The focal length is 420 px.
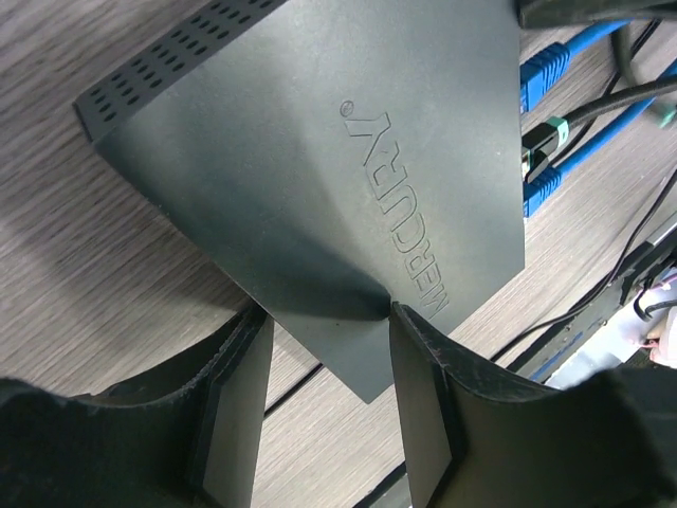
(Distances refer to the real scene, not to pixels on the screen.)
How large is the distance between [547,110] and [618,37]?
4.1 centimetres

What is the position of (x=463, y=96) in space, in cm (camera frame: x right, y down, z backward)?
(3.3, -4.2, -10.8)

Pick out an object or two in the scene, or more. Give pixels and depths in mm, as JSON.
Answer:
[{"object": "switch", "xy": [317, 160], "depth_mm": 96}, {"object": "black plug", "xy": [538, 137], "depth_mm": 159}]

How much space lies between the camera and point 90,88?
8.3 centimetres

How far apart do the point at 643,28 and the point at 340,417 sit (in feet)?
0.820

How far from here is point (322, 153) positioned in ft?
0.313

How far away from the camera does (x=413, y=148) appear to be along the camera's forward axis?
0.110 meters

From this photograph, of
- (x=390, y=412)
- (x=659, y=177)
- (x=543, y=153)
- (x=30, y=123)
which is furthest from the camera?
(x=659, y=177)

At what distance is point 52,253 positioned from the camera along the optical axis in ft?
0.325

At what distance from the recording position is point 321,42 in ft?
0.264

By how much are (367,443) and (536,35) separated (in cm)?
26.4

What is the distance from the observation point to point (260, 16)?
7.4cm

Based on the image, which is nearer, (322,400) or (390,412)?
(322,400)

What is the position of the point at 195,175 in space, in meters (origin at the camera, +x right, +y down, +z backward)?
(-0.029, -0.016, -0.082)

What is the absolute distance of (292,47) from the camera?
0.257ft

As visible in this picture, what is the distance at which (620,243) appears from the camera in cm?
37.2

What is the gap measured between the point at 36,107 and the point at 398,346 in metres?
0.107

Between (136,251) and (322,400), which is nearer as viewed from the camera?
(136,251)
